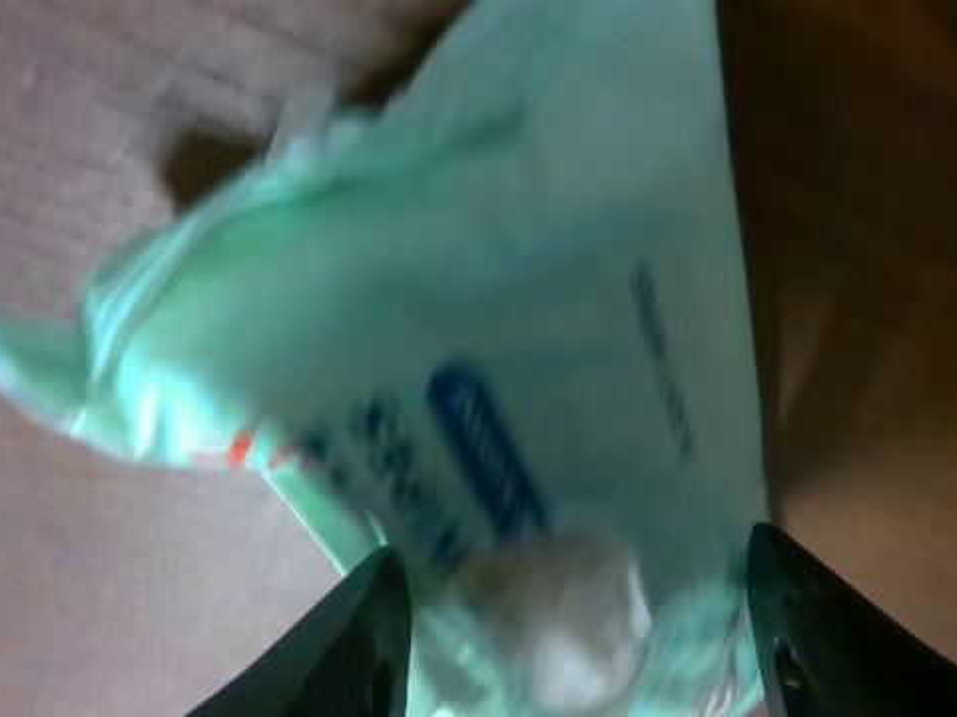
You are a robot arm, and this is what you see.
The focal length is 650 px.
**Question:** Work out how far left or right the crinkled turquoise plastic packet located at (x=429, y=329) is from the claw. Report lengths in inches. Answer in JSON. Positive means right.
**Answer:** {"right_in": -0.6}

